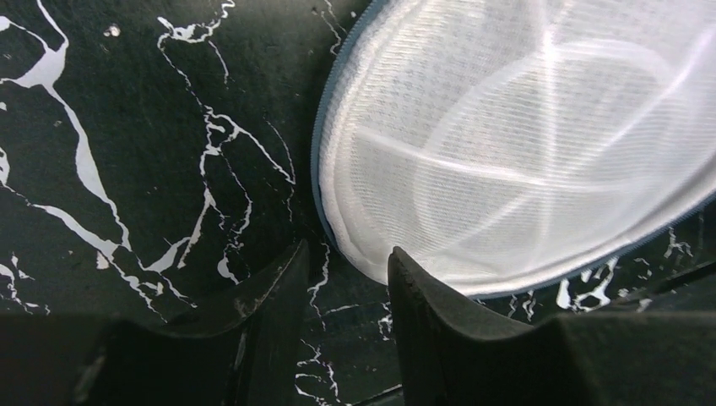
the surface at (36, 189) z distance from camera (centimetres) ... 12.2
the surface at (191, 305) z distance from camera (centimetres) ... 15.6
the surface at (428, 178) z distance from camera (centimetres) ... 12.8
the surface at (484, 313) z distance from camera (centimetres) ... 7.9
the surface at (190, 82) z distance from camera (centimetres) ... 12.0
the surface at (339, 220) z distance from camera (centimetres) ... 13.9
